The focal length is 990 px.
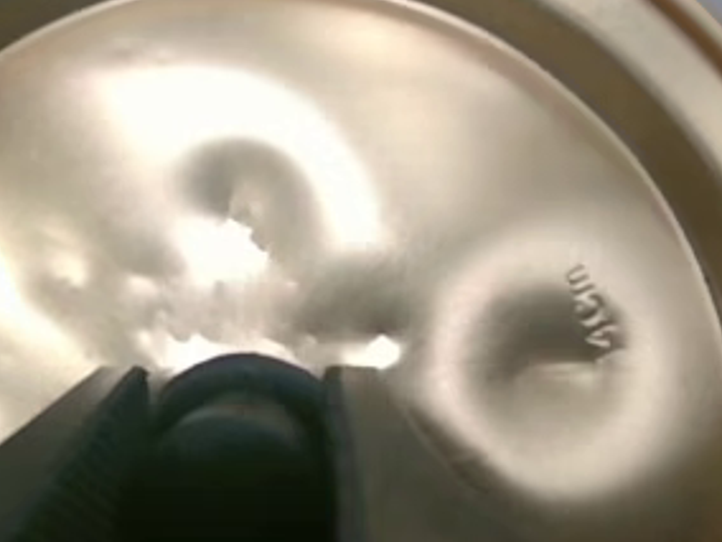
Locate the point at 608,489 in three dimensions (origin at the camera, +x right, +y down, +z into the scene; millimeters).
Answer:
(36, 31, 148)

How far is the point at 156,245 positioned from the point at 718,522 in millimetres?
91

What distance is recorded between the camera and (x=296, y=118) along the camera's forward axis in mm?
149

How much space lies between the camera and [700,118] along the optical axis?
0.139m

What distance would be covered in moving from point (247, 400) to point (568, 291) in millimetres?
54

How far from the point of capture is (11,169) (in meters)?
0.149

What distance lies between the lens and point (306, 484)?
11.3cm

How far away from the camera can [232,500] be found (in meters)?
0.114

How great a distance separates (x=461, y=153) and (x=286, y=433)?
0.055m

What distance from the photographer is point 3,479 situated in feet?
0.299

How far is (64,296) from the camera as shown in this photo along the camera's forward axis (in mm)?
148

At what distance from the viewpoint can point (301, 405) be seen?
0.123m

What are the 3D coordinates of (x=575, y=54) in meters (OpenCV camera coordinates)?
(0.032, -0.032, 0.144)

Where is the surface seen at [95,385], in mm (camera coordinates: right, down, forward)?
(-32, 13, 120)

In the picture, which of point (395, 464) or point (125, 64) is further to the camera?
point (125, 64)

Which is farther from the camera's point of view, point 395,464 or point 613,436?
point 613,436

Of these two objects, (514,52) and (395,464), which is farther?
(514,52)

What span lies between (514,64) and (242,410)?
6.8cm

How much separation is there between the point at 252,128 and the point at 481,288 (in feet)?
0.137

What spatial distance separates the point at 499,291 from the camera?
0.489ft

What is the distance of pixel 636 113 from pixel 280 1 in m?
0.056
